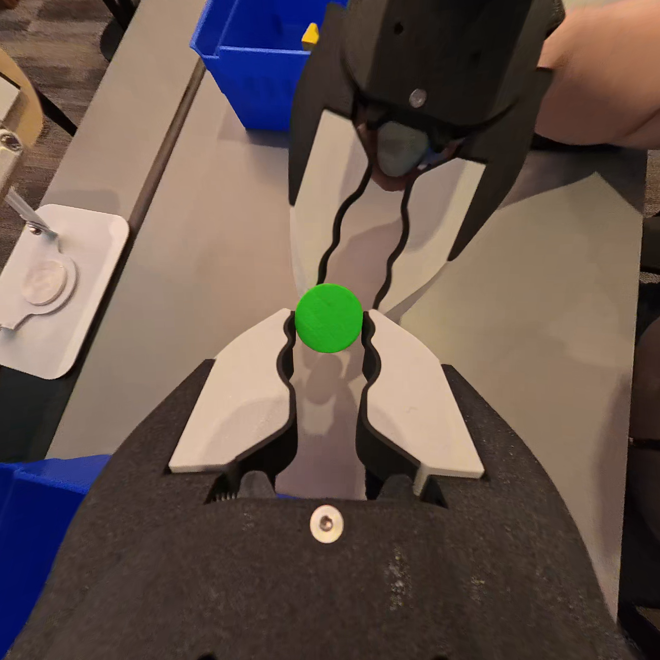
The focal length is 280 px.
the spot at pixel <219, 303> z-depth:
33.3 cm
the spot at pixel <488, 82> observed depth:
10.3 cm
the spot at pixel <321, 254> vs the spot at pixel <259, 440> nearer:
the spot at pixel <259, 440>
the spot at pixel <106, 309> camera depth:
35.4 cm
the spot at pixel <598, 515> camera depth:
24.2 cm
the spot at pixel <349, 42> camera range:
10.5 cm
